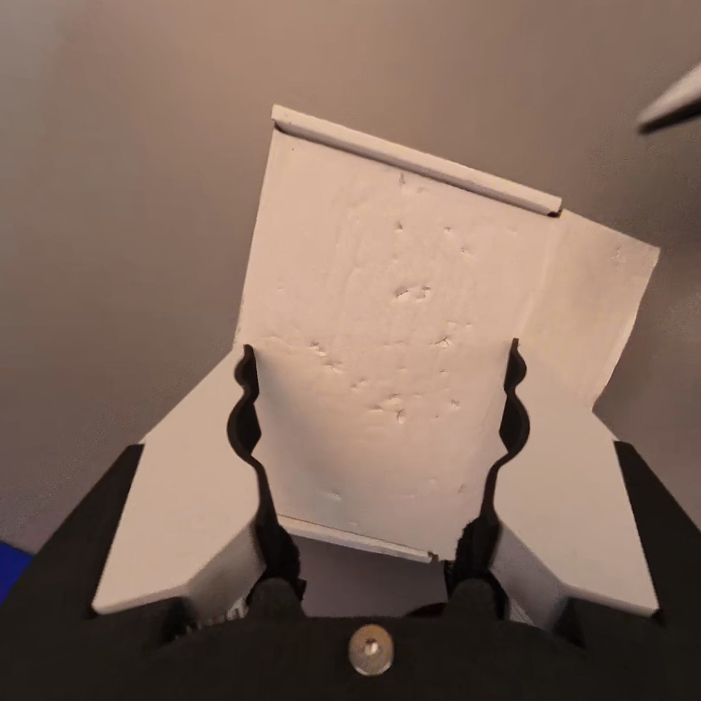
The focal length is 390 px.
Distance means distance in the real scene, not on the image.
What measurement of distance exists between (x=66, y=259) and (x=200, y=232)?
69mm

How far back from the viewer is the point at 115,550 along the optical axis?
0.223ft

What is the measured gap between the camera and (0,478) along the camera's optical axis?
0.239 meters

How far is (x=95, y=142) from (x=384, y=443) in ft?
0.632

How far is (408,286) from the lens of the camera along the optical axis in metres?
0.145

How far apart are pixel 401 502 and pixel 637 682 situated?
11.6 centimetres

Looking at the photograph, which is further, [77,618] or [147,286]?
[147,286]

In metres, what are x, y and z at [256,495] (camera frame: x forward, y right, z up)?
(0.076, -0.018, -0.028)

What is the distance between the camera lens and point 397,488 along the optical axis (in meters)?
0.156

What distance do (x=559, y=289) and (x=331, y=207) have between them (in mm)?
90

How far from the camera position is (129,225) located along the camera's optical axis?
20.6cm

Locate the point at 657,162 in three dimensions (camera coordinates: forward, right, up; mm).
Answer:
(176, 143, 87)

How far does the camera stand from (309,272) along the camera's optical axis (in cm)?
14.8

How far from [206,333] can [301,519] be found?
0.108 metres

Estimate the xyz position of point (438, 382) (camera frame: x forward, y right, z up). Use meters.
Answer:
(0.150, 0.035, -0.013)

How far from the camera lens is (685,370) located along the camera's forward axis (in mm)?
189

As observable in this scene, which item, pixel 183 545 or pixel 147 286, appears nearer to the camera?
pixel 183 545

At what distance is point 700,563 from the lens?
0.185 feet

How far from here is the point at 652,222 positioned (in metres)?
0.180

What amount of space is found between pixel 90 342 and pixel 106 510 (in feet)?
0.564

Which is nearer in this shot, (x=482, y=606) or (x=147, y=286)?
(x=482, y=606)
